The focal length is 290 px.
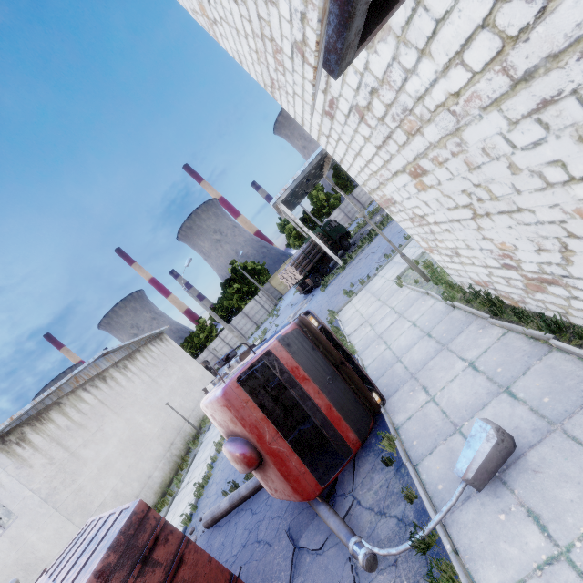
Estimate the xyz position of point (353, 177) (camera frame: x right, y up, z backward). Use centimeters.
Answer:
(155, 284, -725)

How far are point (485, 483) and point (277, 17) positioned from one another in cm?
699

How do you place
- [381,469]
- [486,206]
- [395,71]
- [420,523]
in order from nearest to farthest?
[395,71]
[486,206]
[420,523]
[381,469]

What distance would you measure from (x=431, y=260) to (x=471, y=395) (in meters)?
7.07

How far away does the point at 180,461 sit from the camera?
61.2ft

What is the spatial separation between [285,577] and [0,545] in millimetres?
15727

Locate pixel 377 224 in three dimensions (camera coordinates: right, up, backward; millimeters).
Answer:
(8246, 6413, -27922)

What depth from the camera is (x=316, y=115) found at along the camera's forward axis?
233 inches

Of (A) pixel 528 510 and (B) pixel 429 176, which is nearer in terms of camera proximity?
(A) pixel 528 510

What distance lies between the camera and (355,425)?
6.19 metres

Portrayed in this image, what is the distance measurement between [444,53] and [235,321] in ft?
146

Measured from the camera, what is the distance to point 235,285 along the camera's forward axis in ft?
155

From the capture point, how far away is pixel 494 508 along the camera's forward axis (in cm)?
369

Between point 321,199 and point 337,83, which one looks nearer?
point 337,83

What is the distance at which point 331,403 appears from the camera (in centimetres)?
614

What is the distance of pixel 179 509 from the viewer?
42.0 feet

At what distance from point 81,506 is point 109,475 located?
6.19 feet

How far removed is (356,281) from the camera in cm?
1772

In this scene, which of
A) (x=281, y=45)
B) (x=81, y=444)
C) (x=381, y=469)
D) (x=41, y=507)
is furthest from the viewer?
(x=81, y=444)

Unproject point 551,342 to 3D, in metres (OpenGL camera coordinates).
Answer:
(4.09, -0.80, -4.59)

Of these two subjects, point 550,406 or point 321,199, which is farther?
point 321,199

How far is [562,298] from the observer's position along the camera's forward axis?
4.34 m

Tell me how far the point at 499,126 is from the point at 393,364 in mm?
6302
